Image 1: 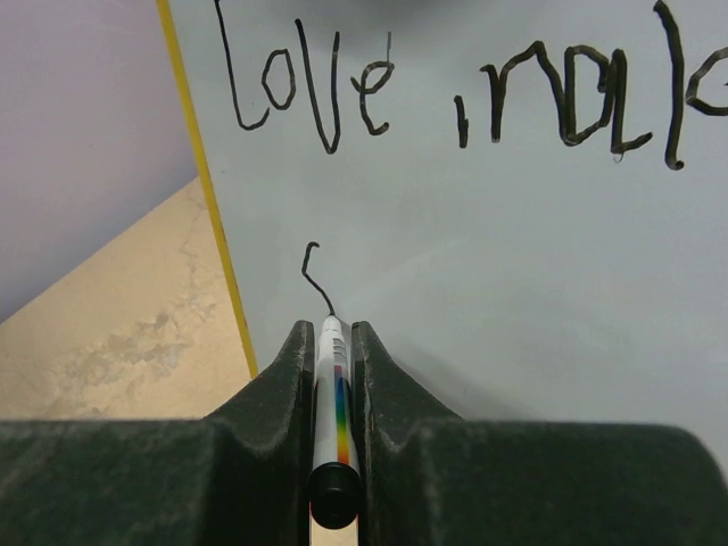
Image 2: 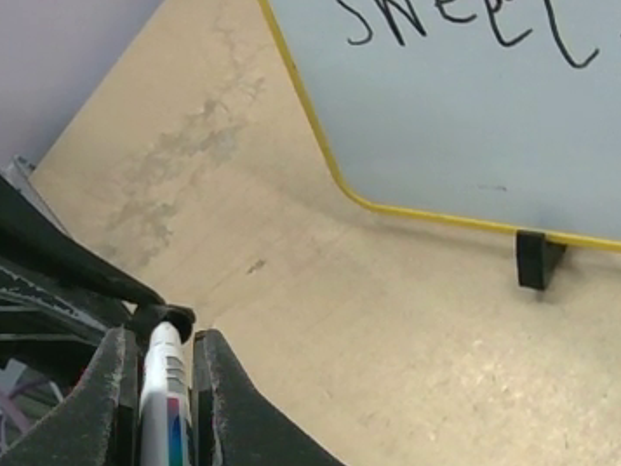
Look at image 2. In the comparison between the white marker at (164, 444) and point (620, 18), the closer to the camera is the white marker at (164, 444).
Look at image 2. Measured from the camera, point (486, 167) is 39.1 cm away.
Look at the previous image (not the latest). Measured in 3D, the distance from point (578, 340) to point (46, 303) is 54.8 cm.
